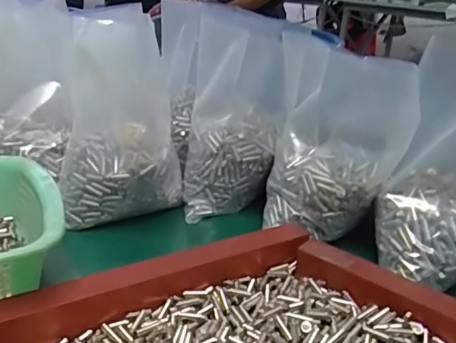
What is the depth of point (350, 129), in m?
0.43
